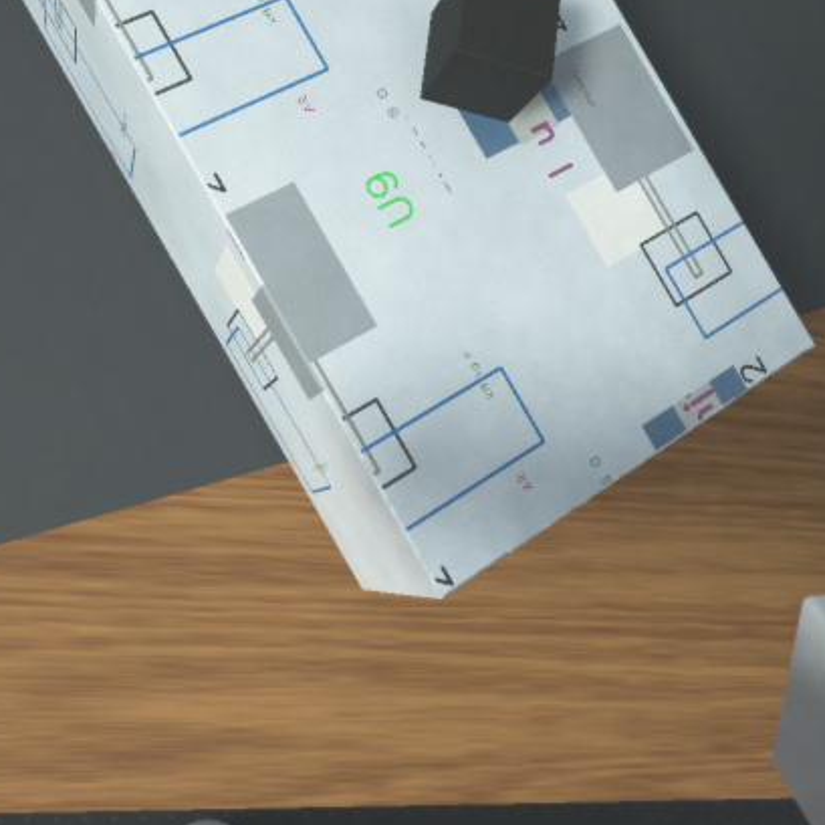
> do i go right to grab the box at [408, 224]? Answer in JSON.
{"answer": true}
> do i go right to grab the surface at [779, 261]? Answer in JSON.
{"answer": true}
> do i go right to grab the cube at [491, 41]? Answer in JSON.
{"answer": true}
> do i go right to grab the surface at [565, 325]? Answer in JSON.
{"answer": true}
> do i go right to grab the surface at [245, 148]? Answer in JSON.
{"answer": false}
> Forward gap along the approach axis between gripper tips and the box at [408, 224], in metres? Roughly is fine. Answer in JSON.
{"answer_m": 0.17}
